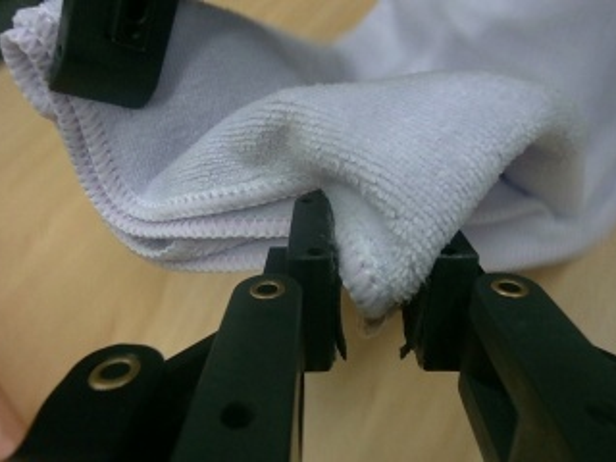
Question: Tell me how far it is between the spot at 47,316 and the spot at 474,326.
A. 3 cm
B. 12 cm
C. 24 cm
D. 6 cm
Answer: C

Question: What's the distance from my viewpoint to the spot at 474,326?
A. 11 cm
B. 16 cm
C. 7 cm
D. 5 cm
Answer: C

Question: Straight-line distance, the spot at 376,137 to the spot at 507,233?
A. 15 cm
B. 25 cm
C. 9 cm
D. 41 cm
Answer: C

Question: Which one is farther, camera-wise: the spot at 507,233 or the spot at 376,137?
A. the spot at 376,137
B. the spot at 507,233
Answer: B

Question: What is the distance between the camera and the spot at 426,333?
A. 8 cm
B. 6 cm
Answer: A

Question: Compare the depth of the spot at 47,316 and the spot at 455,195. Which is farther?
A. the spot at 47,316
B. the spot at 455,195
Answer: A

Question: Guess how far the spot at 362,203 is from the lens.
A. 1 cm
B. 3 cm
C. 9 cm
D. 5 cm
Answer: C

